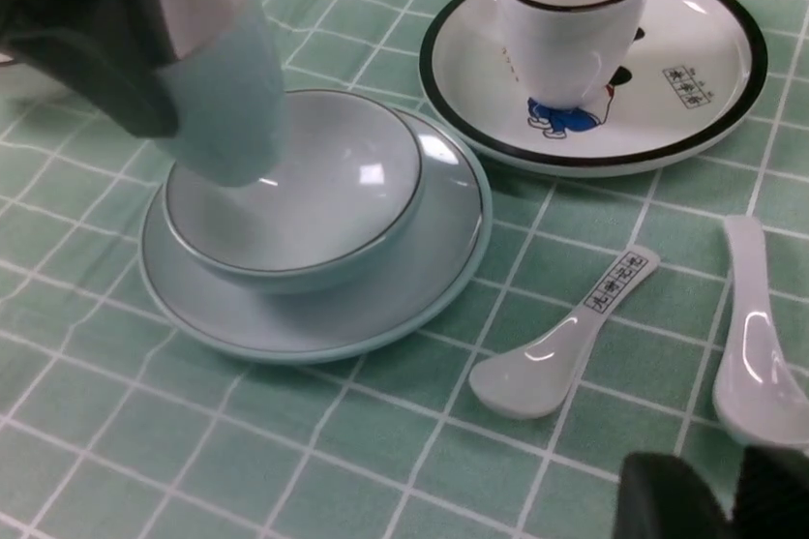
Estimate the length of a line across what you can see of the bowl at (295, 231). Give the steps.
Real size ≈ 12.2 cm
Edge pixels: (201, 262), (410, 129)
Size in the image = sqrt((410 - 201)^2 + (262 - 129)^2) = 248 px
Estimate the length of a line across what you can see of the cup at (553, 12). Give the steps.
Real size ≈ 7.2 cm
Edge pixels: (496, 0), (636, 30)
Size in the image = sqrt((636 - 496)^2 + (30 - 0)^2) = 143 px
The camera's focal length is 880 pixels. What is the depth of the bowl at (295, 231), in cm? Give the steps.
Depth = focal length * real size / size in the image = 880 * 12.2 / 248 = 43.3 cm
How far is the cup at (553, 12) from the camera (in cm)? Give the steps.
Depth = focal length * real size / size in the image = 880 * 7.2 / 143 = 44.3 cm
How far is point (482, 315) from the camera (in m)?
0.42
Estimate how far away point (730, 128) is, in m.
0.45
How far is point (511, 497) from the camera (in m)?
0.36
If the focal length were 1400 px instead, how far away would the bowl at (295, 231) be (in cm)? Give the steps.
Depth = focal length * real size / size in the image = 1400 * 12.2 / 248 = 68.9 cm
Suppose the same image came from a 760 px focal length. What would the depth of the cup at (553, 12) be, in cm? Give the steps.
Depth = focal length * real size / size in the image = 760 * 7.2 / 143 = 38.3 cm
